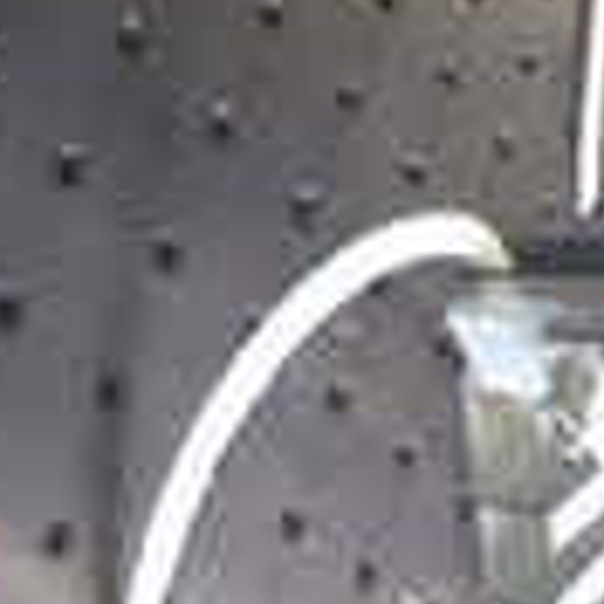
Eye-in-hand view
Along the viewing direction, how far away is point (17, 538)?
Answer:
132mm.
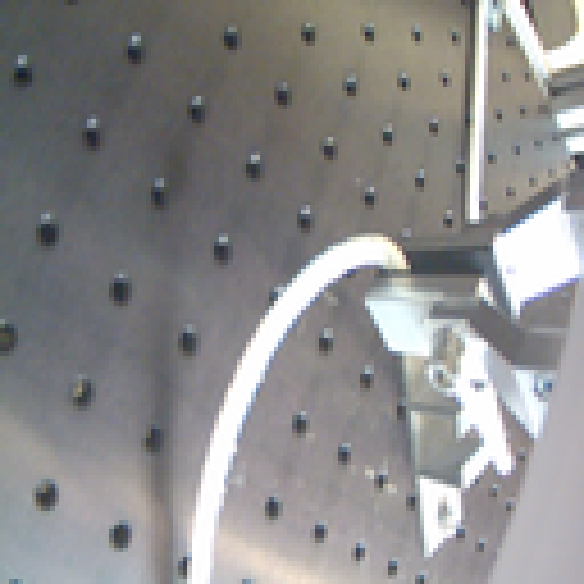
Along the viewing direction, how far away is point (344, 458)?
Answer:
187mm.
